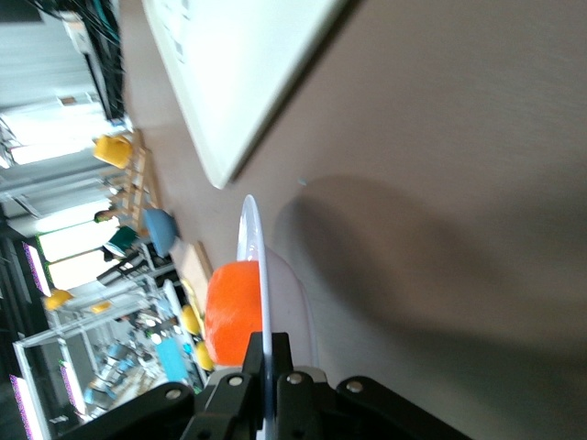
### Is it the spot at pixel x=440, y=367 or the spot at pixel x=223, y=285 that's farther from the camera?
the spot at pixel x=223, y=285

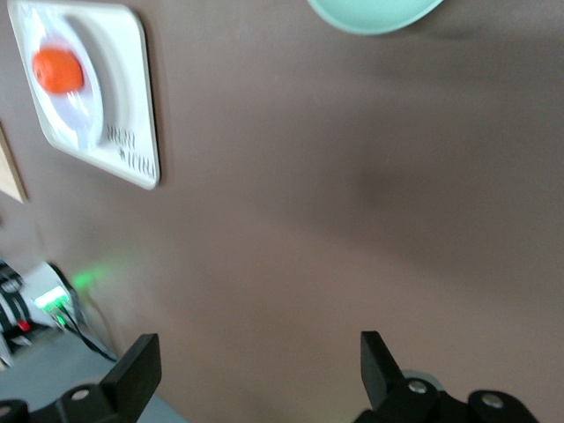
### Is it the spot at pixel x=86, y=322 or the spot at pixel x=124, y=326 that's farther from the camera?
the spot at pixel x=86, y=322

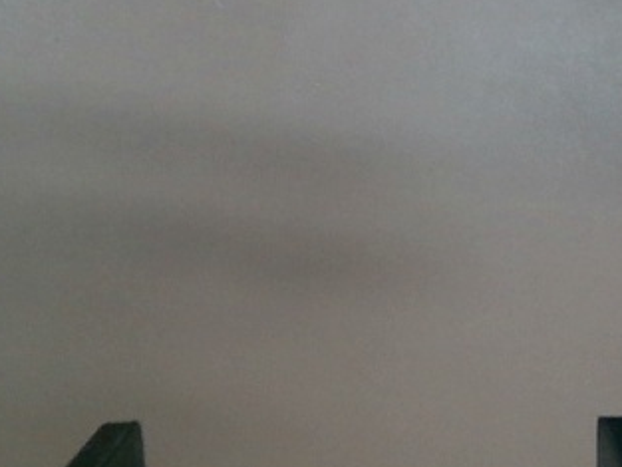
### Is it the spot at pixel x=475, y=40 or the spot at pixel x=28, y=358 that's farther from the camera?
the spot at pixel x=28, y=358

